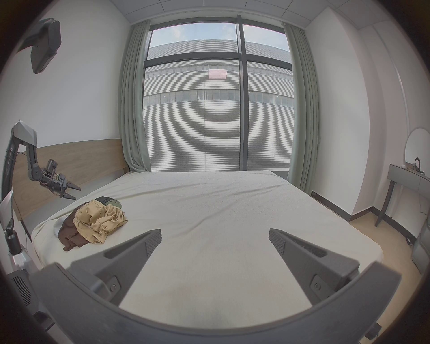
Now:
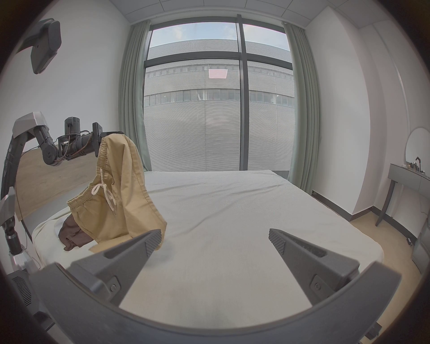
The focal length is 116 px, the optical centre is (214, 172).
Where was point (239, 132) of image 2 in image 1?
[239, 133]
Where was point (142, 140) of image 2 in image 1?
[142, 140]
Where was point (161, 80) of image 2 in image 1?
[161, 80]
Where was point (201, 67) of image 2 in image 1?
[200, 68]
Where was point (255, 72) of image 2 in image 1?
[254, 72]
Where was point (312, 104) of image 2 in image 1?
[311, 104]
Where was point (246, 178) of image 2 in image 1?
[246, 179]
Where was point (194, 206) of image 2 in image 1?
[193, 206]
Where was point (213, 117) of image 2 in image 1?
[212, 118]
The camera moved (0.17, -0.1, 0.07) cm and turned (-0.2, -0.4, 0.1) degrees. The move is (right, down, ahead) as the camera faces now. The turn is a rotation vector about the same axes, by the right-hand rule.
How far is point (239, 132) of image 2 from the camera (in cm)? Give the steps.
Match in image 1: (239, 133)
Lens distortion: small
With the camera's turn undone = (239, 133) rotated by (0.2, 0.4, -0.1) degrees = (240, 132)
Shift in x = 240 - 239 = 1 px, too small to triangulate
Depth ≈ 151.2 cm
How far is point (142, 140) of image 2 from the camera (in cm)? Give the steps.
Match in image 1: (142, 140)
Lens distortion: too large to triangulate
Depth ≈ 134.4 cm
